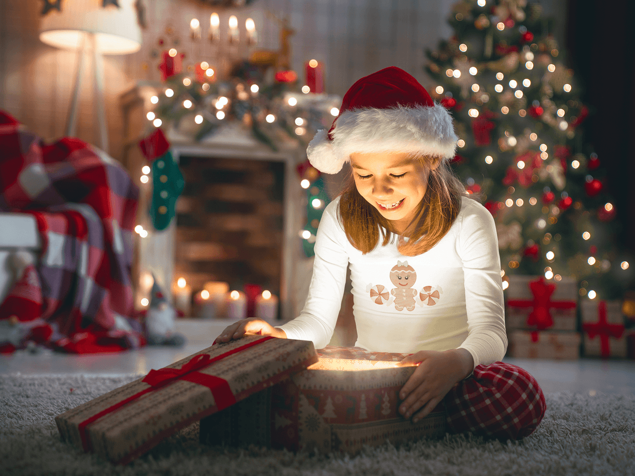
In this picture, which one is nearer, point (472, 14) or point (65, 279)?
point (65, 279)

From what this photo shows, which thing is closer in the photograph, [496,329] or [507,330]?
[496,329]

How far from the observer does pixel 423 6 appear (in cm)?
354

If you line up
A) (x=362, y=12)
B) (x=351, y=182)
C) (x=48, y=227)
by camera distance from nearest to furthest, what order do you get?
(x=351, y=182), (x=48, y=227), (x=362, y=12)

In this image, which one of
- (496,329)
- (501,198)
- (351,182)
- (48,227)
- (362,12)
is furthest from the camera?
(362,12)

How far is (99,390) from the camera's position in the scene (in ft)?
4.38

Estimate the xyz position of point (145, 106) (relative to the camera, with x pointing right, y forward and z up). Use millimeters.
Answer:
(-755, 2668, 576)

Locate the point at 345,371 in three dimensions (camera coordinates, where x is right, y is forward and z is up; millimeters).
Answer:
(39, 837, -184)

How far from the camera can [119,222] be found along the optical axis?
253 cm

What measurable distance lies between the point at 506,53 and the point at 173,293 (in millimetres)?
1851

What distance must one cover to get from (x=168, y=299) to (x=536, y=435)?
187cm

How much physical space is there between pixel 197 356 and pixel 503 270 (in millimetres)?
1715

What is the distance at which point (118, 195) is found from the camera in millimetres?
2506

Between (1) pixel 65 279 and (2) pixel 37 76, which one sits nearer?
(1) pixel 65 279

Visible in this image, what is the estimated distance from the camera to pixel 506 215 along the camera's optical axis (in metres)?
2.58

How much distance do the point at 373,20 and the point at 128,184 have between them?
174 cm

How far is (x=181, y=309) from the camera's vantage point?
2.70 meters

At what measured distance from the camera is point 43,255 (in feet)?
7.01

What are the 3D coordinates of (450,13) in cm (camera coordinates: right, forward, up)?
(65, 300, 110)

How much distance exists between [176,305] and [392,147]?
6.28 ft

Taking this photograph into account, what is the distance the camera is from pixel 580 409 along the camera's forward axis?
1.25 meters

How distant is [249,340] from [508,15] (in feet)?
7.94

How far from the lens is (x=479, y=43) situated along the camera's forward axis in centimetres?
280
